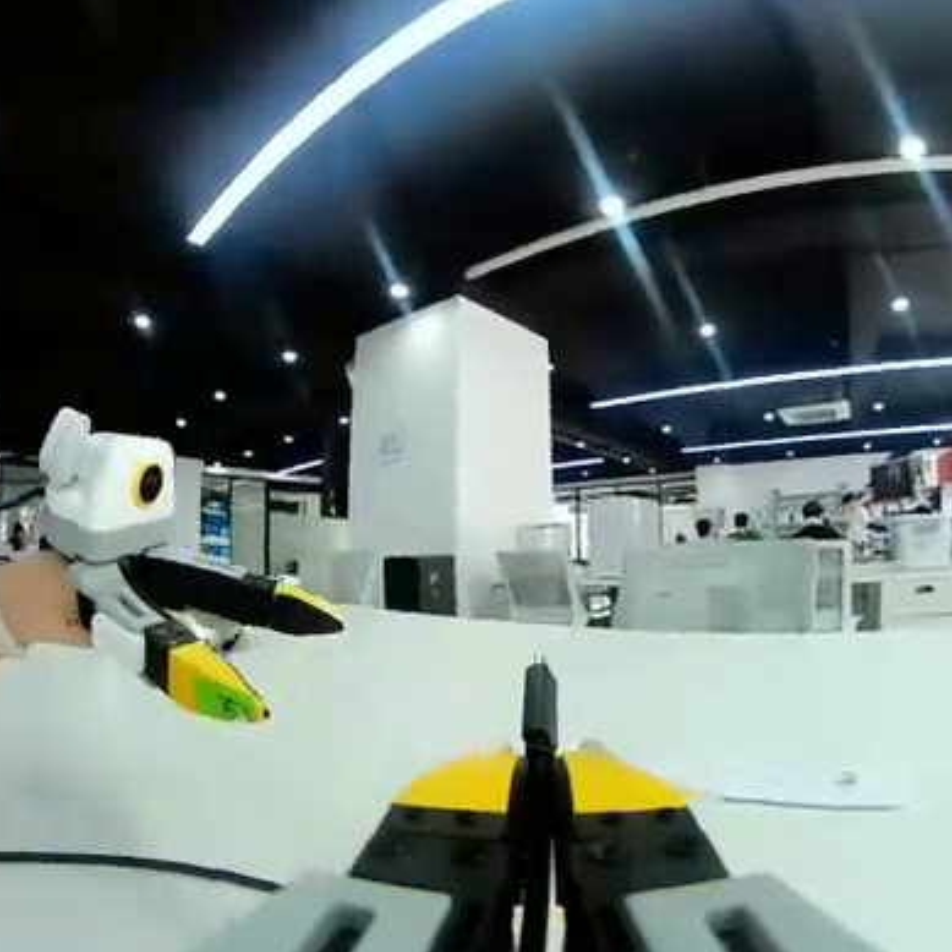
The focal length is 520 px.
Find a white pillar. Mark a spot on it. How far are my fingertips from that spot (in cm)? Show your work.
Where the fingertips would meet: pixel (577, 717), depth ~ 12.8 cm
White pillar: pixel (449, 424), depth ~ 305.3 cm
Ahead = object depth - fingertip depth = 305.3 - 12.8 = 292.5 cm
Right of the fingertips ~ -52.5 cm
Down from the fingertips ~ -54.7 cm
Distance = sqrt(ahead**2 + right**2 + down**2) = sqrt(292.5**2 + (-52.5)**2 + (-54.7)**2) = 302.2 cm
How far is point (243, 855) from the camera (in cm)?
19.5
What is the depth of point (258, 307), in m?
3.49
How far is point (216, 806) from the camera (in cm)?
23.9
